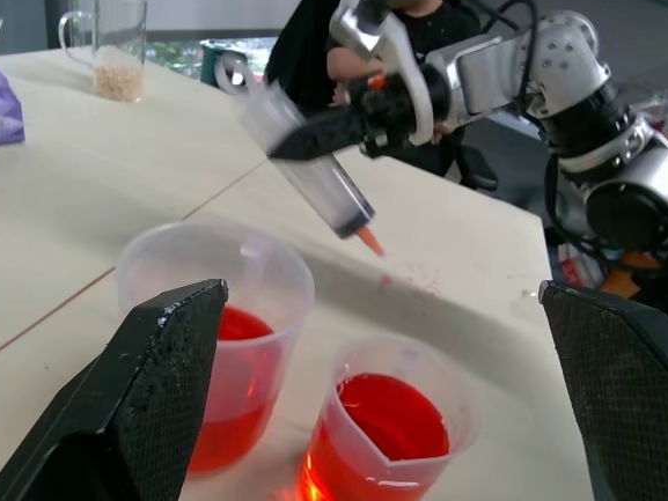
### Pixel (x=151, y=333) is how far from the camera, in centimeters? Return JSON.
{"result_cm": 6.9}

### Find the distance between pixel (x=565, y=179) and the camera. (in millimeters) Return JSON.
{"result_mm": 383}

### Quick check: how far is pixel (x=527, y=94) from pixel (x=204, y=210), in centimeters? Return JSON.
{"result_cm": 29.9}

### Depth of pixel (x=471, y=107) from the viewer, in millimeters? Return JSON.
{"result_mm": 328}

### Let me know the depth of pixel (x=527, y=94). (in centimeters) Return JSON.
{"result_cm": 33.6}

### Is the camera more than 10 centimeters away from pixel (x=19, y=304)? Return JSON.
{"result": true}

